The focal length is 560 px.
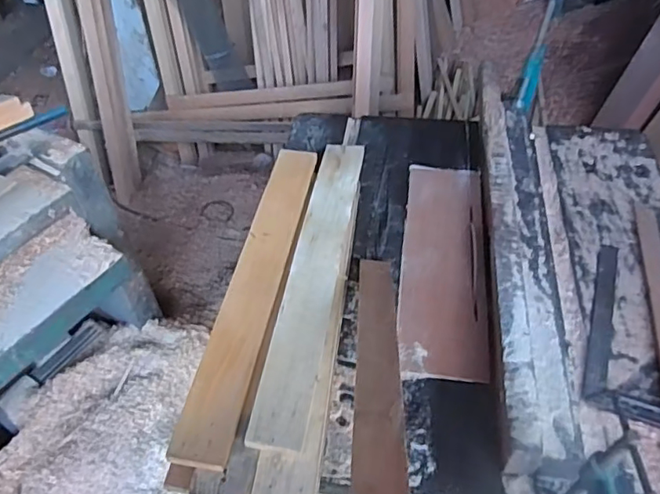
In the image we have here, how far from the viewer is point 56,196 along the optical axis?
3.711 feet

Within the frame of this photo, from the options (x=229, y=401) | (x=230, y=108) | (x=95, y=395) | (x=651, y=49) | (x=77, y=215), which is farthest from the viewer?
(x=230, y=108)

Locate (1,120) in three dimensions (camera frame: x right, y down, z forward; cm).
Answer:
(-71.6, -27.5, 116.7)

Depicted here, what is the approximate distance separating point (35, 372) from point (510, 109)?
1.348 meters

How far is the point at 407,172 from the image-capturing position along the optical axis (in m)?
1.108

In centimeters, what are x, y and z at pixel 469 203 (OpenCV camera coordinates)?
(25.5, -8.1, 104.2)

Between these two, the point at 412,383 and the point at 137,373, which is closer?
the point at 412,383

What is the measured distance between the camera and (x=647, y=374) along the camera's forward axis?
2.607ft

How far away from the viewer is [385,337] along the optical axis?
690mm

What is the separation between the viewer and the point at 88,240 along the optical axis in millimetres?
1194

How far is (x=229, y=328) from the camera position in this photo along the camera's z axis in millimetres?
787

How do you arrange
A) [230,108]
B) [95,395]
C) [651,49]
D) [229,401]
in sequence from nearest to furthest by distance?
[229,401]
[95,395]
[651,49]
[230,108]

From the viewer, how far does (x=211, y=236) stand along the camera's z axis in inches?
78.25

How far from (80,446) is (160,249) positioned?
30.16 inches

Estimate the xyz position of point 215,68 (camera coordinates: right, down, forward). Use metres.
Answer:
(-0.486, -0.759, 2.334)

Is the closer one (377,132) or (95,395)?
(377,132)

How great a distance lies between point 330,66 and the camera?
2255 mm

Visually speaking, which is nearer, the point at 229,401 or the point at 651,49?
the point at 229,401

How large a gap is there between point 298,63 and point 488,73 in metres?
1.137

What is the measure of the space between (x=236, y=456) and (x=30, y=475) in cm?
87.8

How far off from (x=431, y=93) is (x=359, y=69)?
70.7cm

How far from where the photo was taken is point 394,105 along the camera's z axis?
7.031 feet

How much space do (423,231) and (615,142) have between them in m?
0.491
